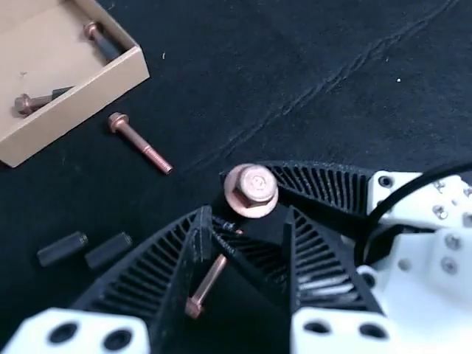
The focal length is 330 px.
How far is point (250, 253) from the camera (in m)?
0.130
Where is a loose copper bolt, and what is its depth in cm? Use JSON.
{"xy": [140, 143], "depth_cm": 30.4}
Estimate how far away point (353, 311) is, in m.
0.083
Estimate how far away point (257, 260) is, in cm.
12.8
